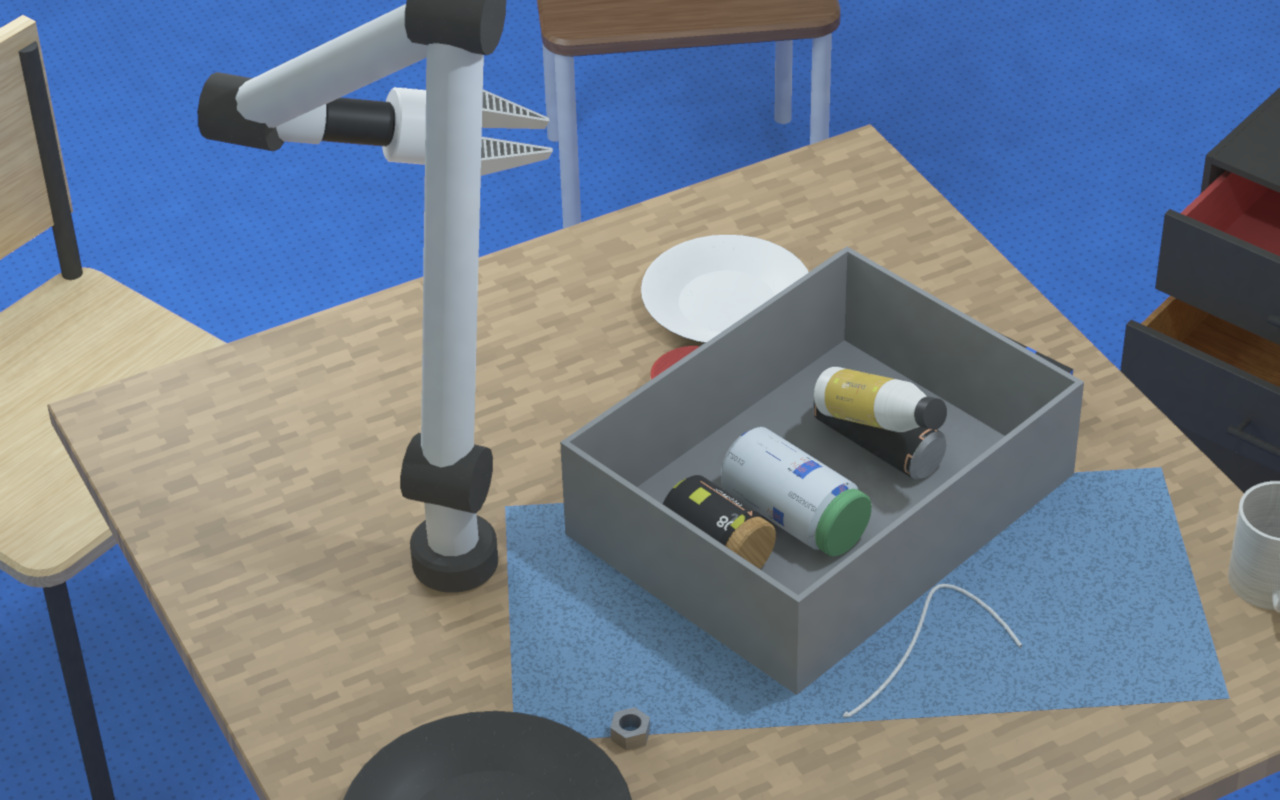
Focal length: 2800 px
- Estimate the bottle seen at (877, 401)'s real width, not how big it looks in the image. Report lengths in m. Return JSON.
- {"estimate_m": 0.05}
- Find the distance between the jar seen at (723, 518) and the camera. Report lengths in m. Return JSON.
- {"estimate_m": 2.60}
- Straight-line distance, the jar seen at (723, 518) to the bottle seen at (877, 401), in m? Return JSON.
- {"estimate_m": 0.19}
